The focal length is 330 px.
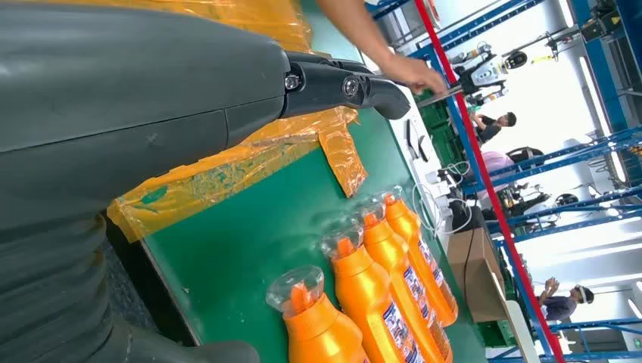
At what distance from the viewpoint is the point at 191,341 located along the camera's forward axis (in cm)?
26.2

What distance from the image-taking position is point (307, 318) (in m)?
0.323
